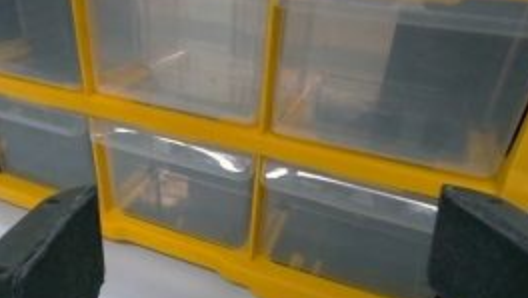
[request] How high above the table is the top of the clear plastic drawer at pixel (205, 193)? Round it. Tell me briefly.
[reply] It reaches 4 in.
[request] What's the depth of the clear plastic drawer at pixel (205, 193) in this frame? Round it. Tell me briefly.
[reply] Roughly 11 in from the viewpoint.
